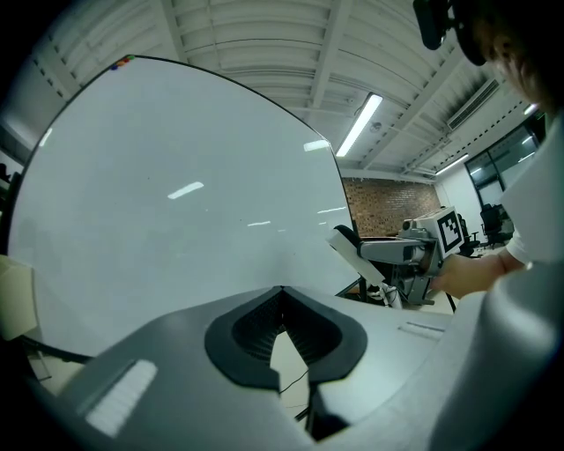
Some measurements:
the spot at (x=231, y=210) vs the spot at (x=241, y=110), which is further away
The spot at (x=241, y=110)
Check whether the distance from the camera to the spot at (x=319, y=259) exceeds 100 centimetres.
No
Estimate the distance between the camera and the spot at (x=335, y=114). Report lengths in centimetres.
181.1 centimetres
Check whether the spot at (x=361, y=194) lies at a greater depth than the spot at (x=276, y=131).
Yes
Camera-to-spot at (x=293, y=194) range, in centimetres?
43.7 centimetres
